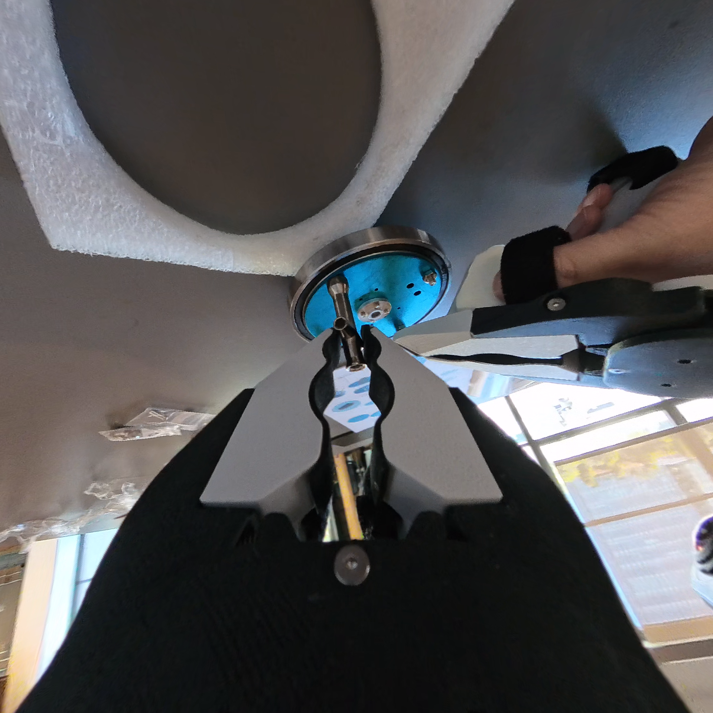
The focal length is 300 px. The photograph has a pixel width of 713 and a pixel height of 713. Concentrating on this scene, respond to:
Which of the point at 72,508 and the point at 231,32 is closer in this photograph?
the point at 231,32

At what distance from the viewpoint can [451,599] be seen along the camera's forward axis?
0.046 m

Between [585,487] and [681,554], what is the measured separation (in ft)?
2.391

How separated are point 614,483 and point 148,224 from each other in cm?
378.2

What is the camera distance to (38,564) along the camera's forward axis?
419.3cm

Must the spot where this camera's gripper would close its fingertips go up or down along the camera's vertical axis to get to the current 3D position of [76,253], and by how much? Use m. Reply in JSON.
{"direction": "up", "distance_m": 0.029}

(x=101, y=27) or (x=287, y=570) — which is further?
(x=101, y=27)

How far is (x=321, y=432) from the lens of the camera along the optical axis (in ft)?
0.262

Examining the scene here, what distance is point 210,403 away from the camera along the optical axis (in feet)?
0.925

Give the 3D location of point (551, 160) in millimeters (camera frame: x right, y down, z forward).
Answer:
(95, -95, 145)

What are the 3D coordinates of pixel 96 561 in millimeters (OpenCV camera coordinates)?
(-3933, 3101, 4530)

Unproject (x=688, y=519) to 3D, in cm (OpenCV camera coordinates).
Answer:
(276.4, 135.6, 249.1)

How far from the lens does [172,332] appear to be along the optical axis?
0.182m

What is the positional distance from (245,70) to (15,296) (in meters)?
0.139

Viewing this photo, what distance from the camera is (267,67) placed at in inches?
3.52

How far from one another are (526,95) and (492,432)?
0.424ft

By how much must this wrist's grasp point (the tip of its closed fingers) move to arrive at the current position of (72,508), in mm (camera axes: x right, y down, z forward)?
(-455, 257, 328)

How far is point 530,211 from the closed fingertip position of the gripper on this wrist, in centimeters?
12.4

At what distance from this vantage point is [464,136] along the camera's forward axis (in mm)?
123

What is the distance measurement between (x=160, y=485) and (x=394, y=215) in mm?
143

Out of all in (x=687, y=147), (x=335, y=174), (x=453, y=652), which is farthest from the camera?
(x=687, y=147)

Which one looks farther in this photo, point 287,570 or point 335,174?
point 335,174

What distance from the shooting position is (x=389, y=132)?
0.365 feet

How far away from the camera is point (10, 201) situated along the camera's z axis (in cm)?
10.2

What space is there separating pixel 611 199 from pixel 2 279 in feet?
0.884

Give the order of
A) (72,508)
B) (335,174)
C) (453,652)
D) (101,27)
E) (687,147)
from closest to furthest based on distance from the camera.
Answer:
(453,652) → (101,27) → (335,174) → (687,147) → (72,508)

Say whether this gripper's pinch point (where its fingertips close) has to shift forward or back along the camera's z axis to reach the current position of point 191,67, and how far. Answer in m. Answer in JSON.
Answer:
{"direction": "back", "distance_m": 0.068}
